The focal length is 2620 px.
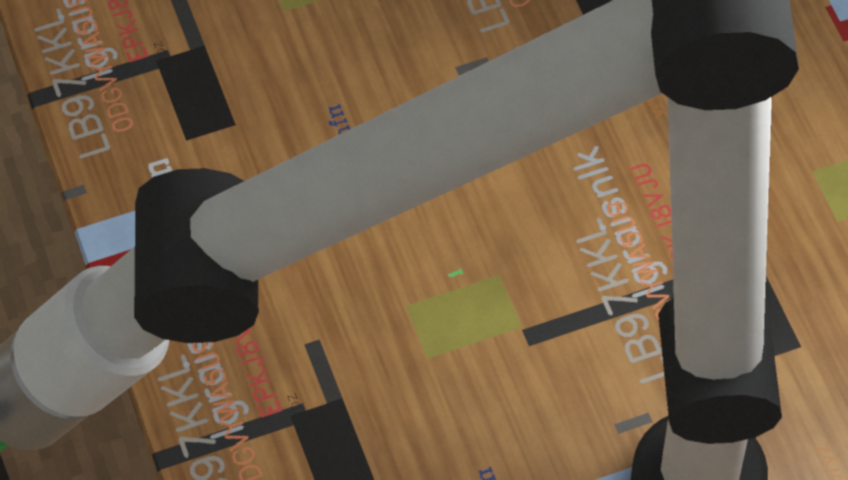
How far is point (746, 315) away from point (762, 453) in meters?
0.224

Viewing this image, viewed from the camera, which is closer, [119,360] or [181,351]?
[119,360]

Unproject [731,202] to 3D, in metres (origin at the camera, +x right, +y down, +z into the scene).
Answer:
(0.137, -0.017, 1.167)

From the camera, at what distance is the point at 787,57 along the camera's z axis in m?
1.049

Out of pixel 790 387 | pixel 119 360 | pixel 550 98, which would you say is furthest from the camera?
pixel 790 387

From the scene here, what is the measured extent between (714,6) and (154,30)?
0.686 meters

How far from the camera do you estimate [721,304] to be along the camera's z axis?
1251 millimetres

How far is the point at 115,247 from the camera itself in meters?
1.583

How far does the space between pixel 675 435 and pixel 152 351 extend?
29.6 centimetres

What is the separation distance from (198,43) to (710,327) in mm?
503

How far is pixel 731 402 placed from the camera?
4.342ft

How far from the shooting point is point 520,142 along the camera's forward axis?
1117 mm

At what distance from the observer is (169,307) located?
1.216 metres

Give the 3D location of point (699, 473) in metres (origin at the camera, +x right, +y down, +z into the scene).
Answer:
(0.149, 0.127, 1.422)

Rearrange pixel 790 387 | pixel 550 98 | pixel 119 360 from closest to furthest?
pixel 550 98
pixel 119 360
pixel 790 387

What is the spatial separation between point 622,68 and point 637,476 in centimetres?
44.1

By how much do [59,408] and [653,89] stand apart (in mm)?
382

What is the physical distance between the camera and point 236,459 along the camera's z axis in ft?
4.961

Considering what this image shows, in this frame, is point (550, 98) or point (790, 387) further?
point (790, 387)

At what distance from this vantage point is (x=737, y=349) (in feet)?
4.249

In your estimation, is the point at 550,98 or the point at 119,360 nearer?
the point at 550,98

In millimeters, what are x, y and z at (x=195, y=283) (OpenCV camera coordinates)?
(-105, 20, 1199)

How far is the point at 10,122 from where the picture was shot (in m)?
2.590
